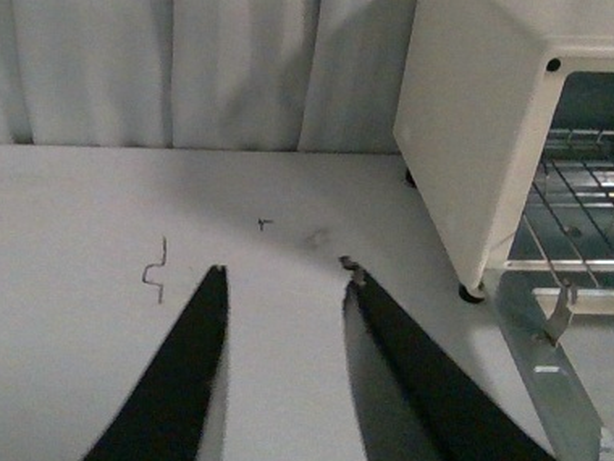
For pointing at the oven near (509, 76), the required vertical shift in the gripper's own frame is down.
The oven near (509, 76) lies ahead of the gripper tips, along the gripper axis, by 249 mm.
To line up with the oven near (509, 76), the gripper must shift right.
